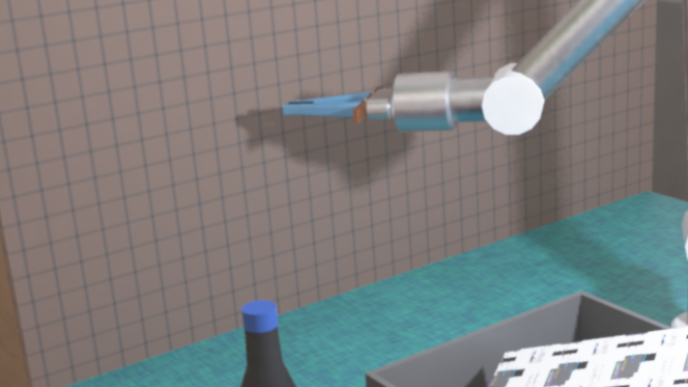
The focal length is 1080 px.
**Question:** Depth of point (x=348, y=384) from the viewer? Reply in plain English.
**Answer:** From where the picture was taken, point (x=348, y=384) is about 1.27 m away.

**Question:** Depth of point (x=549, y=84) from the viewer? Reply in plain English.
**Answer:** From where the picture was taken, point (x=549, y=84) is about 1.19 m away.

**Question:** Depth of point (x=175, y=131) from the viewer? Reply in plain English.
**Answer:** From where the picture was taken, point (x=175, y=131) is about 1.32 m away.

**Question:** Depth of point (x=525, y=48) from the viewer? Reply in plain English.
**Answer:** From where the picture was taken, point (x=525, y=48) is about 1.62 m away.

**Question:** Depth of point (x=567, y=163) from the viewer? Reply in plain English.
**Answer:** From where the picture was taken, point (x=567, y=163) is about 1.72 m away.

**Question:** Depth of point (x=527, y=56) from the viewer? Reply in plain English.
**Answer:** From where the picture was taken, point (x=527, y=56) is about 1.20 m away.

